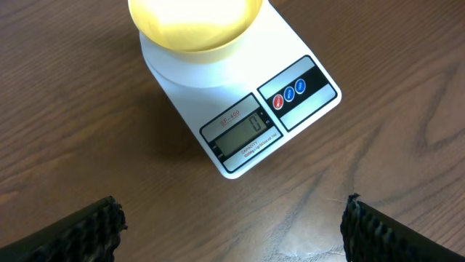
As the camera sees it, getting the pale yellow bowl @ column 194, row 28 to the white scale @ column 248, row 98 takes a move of 0.055 meters right, 0.071 meters down and 0.004 meters forward.
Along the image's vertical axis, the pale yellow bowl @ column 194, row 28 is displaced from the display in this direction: up.
